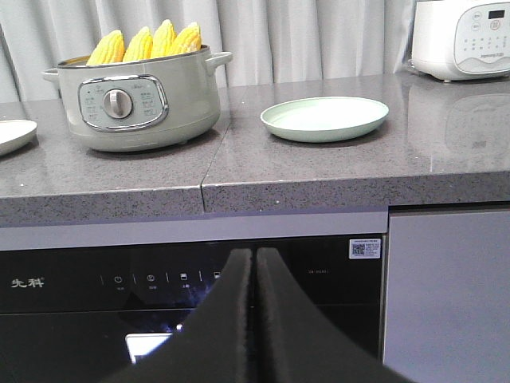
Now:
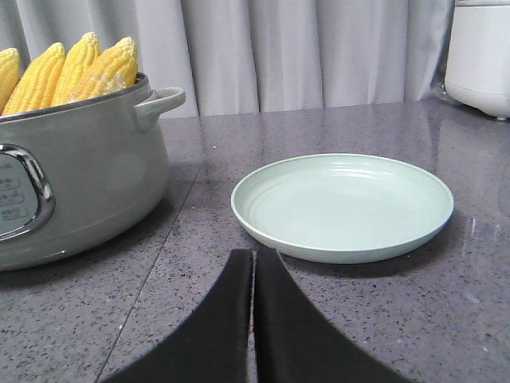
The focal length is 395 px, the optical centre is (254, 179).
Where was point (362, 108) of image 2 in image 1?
[352, 79]
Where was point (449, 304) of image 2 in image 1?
[376, 152]
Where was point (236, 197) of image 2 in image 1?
[263, 116]
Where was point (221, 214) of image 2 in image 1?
[253, 130]
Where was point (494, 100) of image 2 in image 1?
[440, 67]
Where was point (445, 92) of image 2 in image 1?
[412, 66]
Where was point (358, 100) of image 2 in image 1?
[348, 74]
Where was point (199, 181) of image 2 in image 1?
[236, 118]
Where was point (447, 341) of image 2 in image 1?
[370, 162]
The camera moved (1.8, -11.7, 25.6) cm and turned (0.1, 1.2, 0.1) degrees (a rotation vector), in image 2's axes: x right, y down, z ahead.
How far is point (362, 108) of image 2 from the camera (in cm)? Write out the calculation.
In image 1: (352, 79)
Lens distortion: small
Corrected for the turn = (352, 79) rotated by (-0.1, -1.2, -0.1) degrees = (343, 80)
Disparity in y = 80 - 108 = -28 px
Pixels from centre = 80 - 179 = -99 px
Depth = (focal length * move down - pixels from centre * move ahead) / disparity = (395 * (-11.7) - (-99) * 25.6) / (-28) = (-4621.5 - (-2534.4)) / (-28) = -2087.1 / (-28) = 74.5 cm
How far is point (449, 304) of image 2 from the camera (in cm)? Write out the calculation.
In image 1: (376, 152)
Lens distortion: small
Corrected for the turn = (376, 152) rotated by (-0.1, -1.2, -0.1) degrees = (367, 153)
Disparity in y = 153 - 304 = -151 px
Pixels from centre = 153 - 179 = -26 px
Depth = (focal length * move down - pixels from centre * move ahead) / disparity = (395 * (-11.7) - (-26) * 25.6) / (-151) = (-4621.5 - (-665.6)) / (-151) = -3955.9 / (-151) = 26.2 cm
